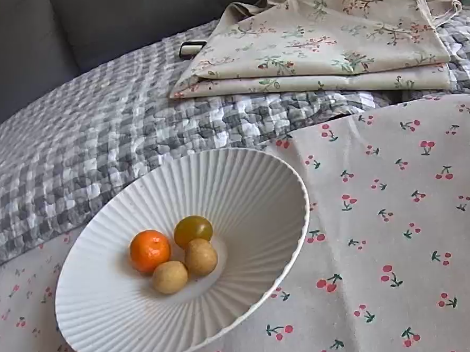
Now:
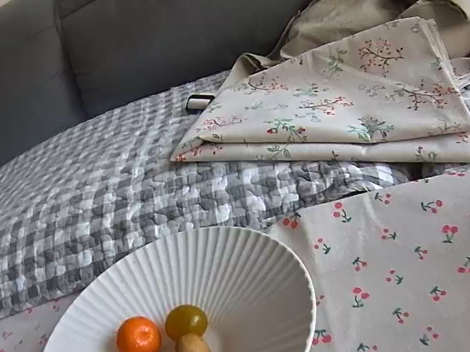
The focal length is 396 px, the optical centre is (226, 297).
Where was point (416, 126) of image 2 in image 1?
[394, 59]
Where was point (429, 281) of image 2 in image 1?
[410, 187]
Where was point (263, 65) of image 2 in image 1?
[251, 12]
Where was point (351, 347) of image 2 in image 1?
[343, 243]
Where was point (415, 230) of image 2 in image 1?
[396, 146]
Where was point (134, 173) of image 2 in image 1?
[136, 112]
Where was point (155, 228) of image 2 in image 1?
[159, 157]
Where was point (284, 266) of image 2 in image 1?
[280, 178]
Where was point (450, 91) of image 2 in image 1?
[426, 28]
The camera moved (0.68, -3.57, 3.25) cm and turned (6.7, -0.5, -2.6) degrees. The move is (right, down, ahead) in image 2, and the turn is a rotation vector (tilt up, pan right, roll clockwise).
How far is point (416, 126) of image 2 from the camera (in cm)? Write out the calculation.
In image 1: (394, 59)
Lens distortion: too large to triangulate
Depth by eye ≈ 30.5 cm
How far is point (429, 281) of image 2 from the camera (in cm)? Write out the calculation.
In image 1: (410, 187)
Lens distortion: too large to triangulate
Depth by eye ≈ 24.9 cm
